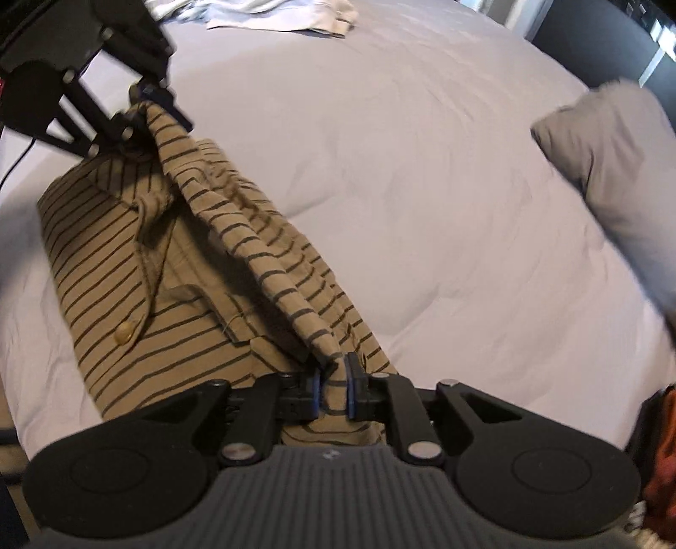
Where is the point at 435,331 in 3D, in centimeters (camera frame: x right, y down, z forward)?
(8.7, 3.8, 25.7)

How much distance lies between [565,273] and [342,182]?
291 millimetres

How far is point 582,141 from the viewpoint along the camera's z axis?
0.37 m

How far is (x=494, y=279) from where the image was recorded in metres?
0.29

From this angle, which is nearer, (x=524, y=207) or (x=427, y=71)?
(x=524, y=207)

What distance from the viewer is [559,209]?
0.37 meters

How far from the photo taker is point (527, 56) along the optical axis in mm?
770

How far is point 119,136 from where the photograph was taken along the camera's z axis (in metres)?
0.15

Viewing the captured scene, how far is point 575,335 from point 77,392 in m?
0.50

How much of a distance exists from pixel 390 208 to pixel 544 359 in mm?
221

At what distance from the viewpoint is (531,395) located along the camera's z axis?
242 mm

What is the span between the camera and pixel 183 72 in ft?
1.27

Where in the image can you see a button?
[124, 332]

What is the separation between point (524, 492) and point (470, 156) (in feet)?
1.38

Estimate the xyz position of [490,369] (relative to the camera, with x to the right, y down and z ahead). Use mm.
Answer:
(139, 74, 249)

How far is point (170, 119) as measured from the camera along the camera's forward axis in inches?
6.44

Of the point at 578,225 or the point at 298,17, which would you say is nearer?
the point at 578,225

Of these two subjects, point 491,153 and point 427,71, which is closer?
point 491,153
